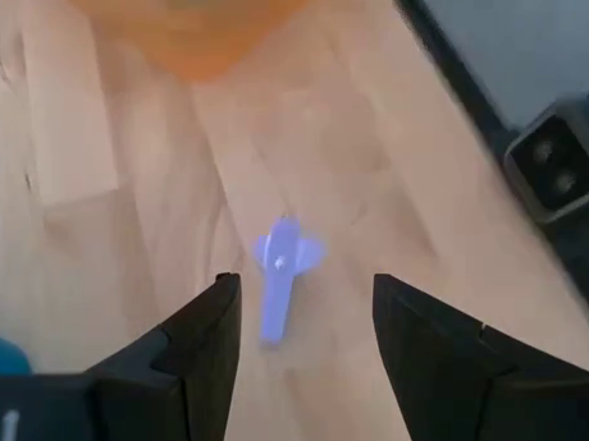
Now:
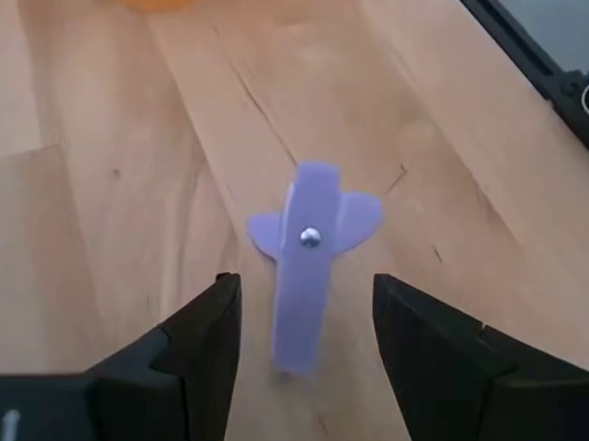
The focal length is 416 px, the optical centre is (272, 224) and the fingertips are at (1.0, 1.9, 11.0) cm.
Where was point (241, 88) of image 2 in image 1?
[254, 142]
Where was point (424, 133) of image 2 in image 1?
[386, 180]
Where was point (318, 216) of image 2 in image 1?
[285, 252]
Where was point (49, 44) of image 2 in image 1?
[121, 108]
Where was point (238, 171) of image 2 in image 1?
[247, 206]
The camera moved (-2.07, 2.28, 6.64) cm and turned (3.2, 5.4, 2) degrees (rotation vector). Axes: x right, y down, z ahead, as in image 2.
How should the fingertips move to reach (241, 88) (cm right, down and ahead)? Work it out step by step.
In image 1: (254, 142)
Lens distortion: small
Without the rotation = (254, 142) rotated by (-3.2, -5.4, -2) degrees = (212, 167)
Disparity in y = 167 − 88 = 79 px
Pixels from centre = 167 − 224 = -57 px
Depth = (focal length × move down − pixels from centre × move ahead) / disparity = (416 × 2.28 − (-57) × 6.64) / 79 = (948.48 − (-378.48)) / 79 = 1326.96 / 79 = 16.8 cm
Right of the camera = (x − centre x) × depth / focal length = (241 − 272) × 16.8 / 416 = -1.3 cm
Down from the camera = (y − centre y) × depth / focal length = (88 − 224) × 16.8 / 416 = -5.5 cm
From the fingertips = (right, down, depth) − fingertips = (-1.3, -5.5, 16.8) − (1.0, 1.9, 11.0) = (-2.3, -7.4, 5.8) cm
If I closed now, would that point be between the fingertips? no
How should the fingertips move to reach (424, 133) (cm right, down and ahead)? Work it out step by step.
In image 1: (386, 180)
Lens distortion: small
Without the rotation = (386, 180) rotated by (-3.2, -5.4, -2) degrees = (343, 201)
Disparity in x = 343 − 424 = -81 px
Pixels from centre = 343 − 272 = 71 px
Depth = (focal length × move right − pixels from centre × move ahead) / disparity = (416 × (-2.07) − 71 × 6.64) / (-81) = (-861.12 − 471.44) / (-81) = -1332.56 / (-81) = 16.5 cm
Right of the camera = (x − centre x) × depth / focal length = (424 − 272) × 16.5 / 416 = 6.0 cm
Down from the camera = (y − centre y) × depth / focal length = (133 − 224) × 16.5 / 416 = -3.6 cm
From the fingertips = (right, down, depth) − fingertips = (6.0, -3.6, 16.5) − (1.0, 1.9, 11.0) = (5.0, -5.5, 5.5) cm
If I closed now, would that point be between the fingertips? no
